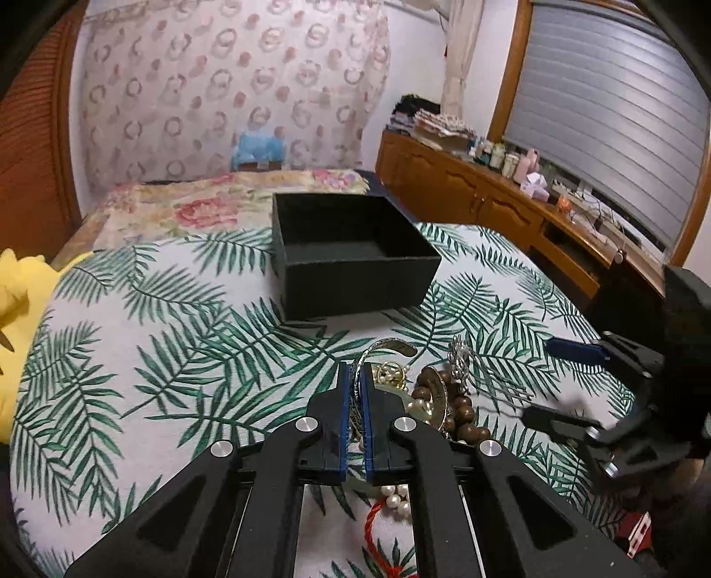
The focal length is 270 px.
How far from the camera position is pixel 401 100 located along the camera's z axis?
1.750 metres

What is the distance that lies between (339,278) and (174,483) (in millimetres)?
167

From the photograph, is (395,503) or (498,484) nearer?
(498,484)

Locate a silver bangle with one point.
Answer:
[391, 344]

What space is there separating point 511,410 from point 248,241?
309mm

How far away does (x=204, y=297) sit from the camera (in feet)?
0.701

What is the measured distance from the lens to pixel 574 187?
1.149 metres

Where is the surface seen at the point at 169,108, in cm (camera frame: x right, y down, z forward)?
(-124.3, -130.0, 115.8)

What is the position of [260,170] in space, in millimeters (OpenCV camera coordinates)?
(-624, -867, 1576)

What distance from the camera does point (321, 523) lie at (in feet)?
0.368

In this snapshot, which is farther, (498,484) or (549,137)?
(549,137)

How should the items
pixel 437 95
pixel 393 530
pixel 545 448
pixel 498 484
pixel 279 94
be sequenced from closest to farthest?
pixel 498 484 → pixel 393 530 → pixel 545 448 → pixel 279 94 → pixel 437 95

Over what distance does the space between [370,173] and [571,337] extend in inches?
55.86

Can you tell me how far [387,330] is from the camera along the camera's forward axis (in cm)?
22.7

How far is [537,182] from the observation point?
1065mm

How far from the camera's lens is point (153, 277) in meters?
0.218

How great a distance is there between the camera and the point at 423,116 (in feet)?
4.904

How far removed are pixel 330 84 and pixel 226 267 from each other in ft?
6.568
